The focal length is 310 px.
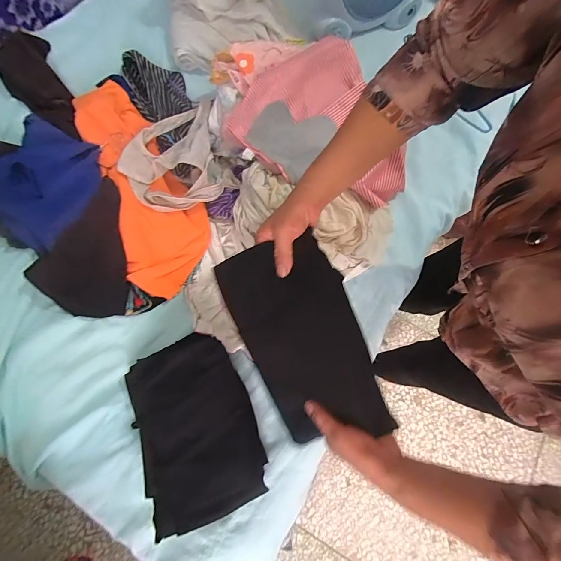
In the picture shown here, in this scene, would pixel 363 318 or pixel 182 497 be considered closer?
pixel 182 497

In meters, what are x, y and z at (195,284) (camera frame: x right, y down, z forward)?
(-0.183, 0.008, 0.659)

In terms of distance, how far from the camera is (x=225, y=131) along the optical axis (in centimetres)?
67.2

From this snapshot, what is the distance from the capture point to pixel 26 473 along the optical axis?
0.580 metres

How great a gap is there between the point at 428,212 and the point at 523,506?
0.642 meters

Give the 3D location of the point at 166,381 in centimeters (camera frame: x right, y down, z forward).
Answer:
(-19.3, 17.1, 51.6)

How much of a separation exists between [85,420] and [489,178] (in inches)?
28.43

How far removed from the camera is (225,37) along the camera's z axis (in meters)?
0.809

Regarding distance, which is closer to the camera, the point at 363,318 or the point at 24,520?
the point at 363,318

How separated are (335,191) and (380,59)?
90.4 cm

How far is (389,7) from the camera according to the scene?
893 millimetres

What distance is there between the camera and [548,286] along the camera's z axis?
225 millimetres

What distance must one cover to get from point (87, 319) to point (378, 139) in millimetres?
641

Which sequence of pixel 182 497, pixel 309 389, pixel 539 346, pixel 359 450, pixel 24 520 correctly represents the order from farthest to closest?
pixel 24 520, pixel 182 497, pixel 309 389, pixel 359 450, pixel 539 346

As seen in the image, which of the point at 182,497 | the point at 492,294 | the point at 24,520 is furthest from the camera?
the point at 24,520

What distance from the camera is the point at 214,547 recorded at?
21.15 inches

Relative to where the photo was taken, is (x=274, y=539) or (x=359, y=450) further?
(x=274, y=539)

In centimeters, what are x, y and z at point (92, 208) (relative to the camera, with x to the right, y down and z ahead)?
(-36.5, -14.1, 59.5)

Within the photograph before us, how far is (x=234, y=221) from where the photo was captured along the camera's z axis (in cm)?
66.8

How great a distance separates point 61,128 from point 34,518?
1206mm

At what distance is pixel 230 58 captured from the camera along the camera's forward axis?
2.306 feet

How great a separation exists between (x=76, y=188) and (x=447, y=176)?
87.6 cm

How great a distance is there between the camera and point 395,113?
356mm
